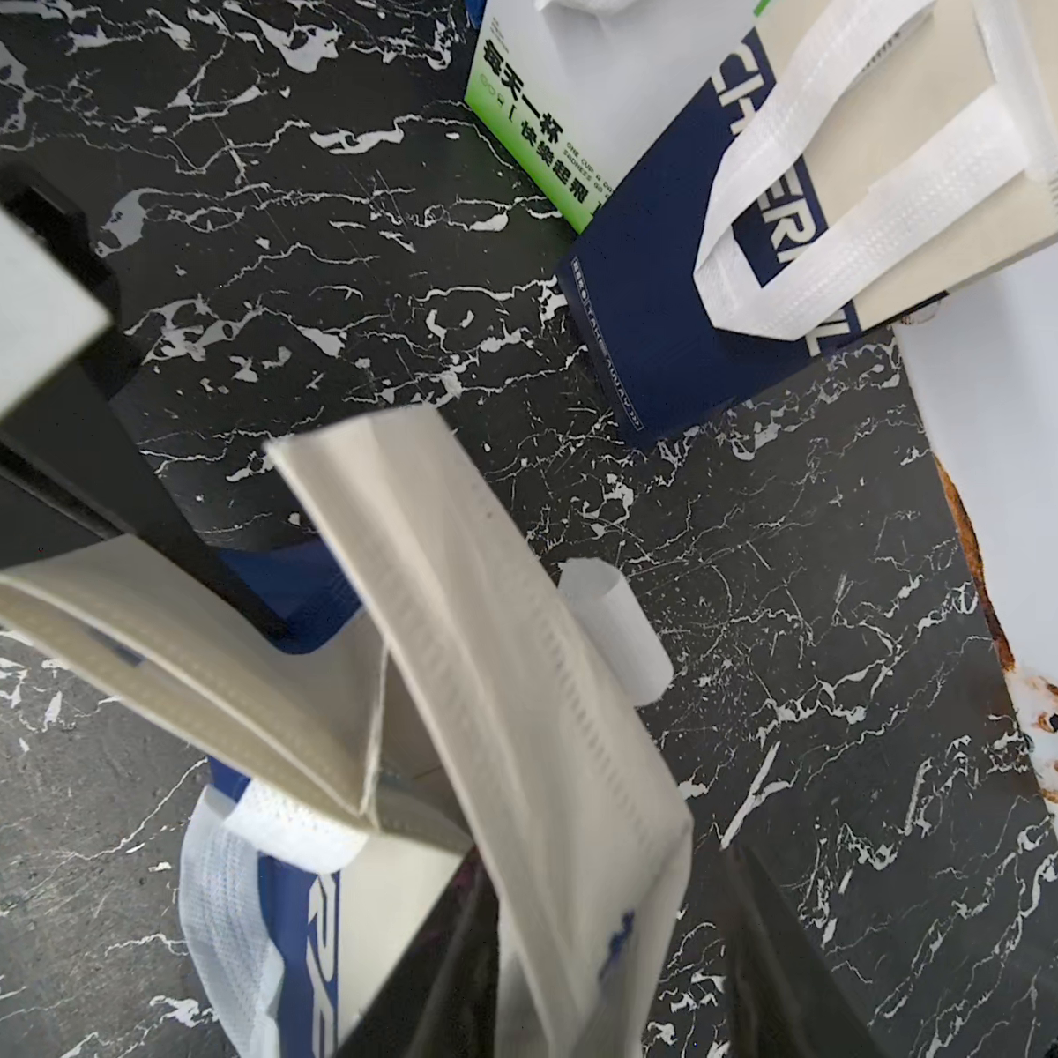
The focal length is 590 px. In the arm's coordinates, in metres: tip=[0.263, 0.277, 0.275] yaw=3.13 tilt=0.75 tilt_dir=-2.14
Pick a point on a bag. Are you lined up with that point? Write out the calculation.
Bag: at (943, 134)
Spot straight below the gripper: (620, 874)
Error right in the image ≈ 0.120 m
Error up in the image ≈ 0.183 m
Image right, in the arm's axes = (cos(yaw), sin(yaw)) = (cos(3.13), sin(3.13)) = (-1.000, 0.012)
Image up, in the arm's axes = (-sin(yaw), cos(yaw)) = (-0.012, -1.000)
Move = error right × image right + error up × image up = 0.120 × (-1.000, 0.012) + 0.183 × (-0.012, -1.000) = (-0.122, -0.182) m
Target = tip + move = (0.263, 0.277) + (-0.122, -0.182) = (0.141, 0.095) m
Distance to move = √((-0.122)² + (-0.182)²) = 0.219 m
Lined up (within 0.02 m)? 0.219 ≥ 0.02, so no
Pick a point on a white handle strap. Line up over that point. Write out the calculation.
White handle strap: at (996, 141)
Spot straight below the gripper: (620, 874)
Error right in the image ≈ 0.130 m
Error up in the image ≈ 0.178 m
Image right, in the arm's axes = (cos(yaw), sin(yaw)) = (cos(3.13), sin(3.13)) = (-1.000, 0.012)
Image up, in the arm's axes = (-sin(yaw), cos(yaw)) = (-0.012, -1.000)
Move = error right × image right + error up × image up = 0.130 × (-1.000, 0.012) + 0.178 × (-0.012, -1.000) = (-0.132, -0.176) m
Target = tip + move = (0.263, 0.277) + (-0.132, -0.176) = (0.131, 0.101) m
Distance to move = √((-0.132)² + (-0.176)²) = 0.220 m
Lined up already (within 0.02 m)? 0.220 ≥ 0.02, so no
